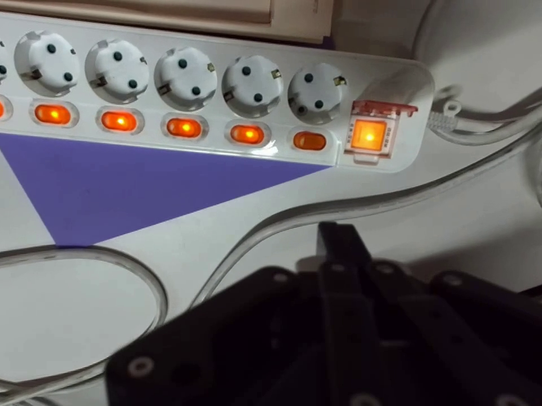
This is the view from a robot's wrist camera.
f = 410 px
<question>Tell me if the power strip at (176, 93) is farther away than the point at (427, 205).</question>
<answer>nope</answer>
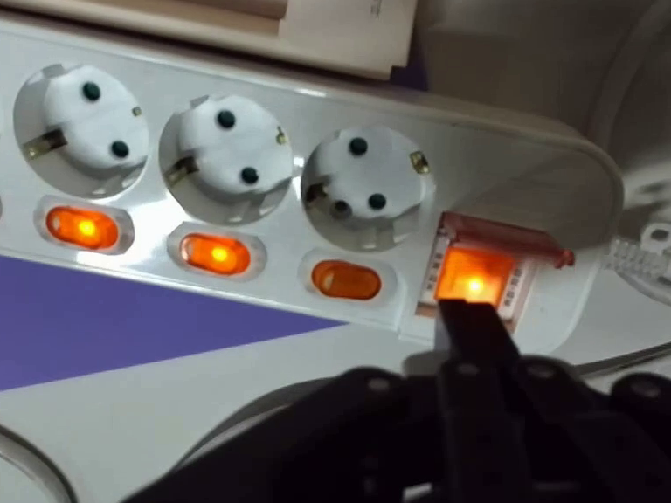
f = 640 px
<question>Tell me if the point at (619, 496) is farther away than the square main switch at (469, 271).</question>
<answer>nope</answer>
